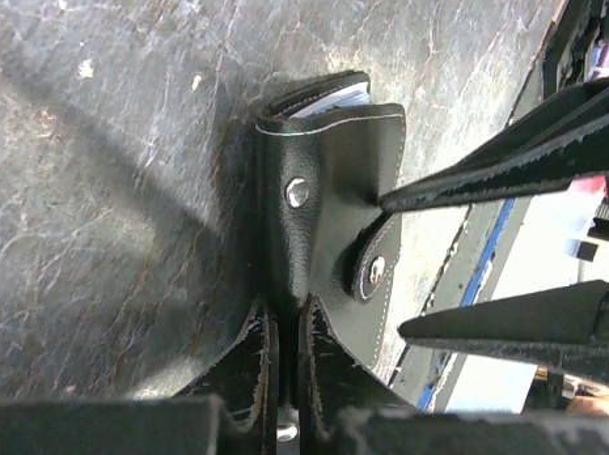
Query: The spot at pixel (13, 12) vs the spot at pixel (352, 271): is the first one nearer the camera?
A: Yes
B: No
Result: A
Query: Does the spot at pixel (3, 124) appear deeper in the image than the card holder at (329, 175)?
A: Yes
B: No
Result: B
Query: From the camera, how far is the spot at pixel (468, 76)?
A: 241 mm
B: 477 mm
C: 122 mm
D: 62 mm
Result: A
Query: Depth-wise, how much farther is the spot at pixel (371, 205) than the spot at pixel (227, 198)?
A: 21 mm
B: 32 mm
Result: B
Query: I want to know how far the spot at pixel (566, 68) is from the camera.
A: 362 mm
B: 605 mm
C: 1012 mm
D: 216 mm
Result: A
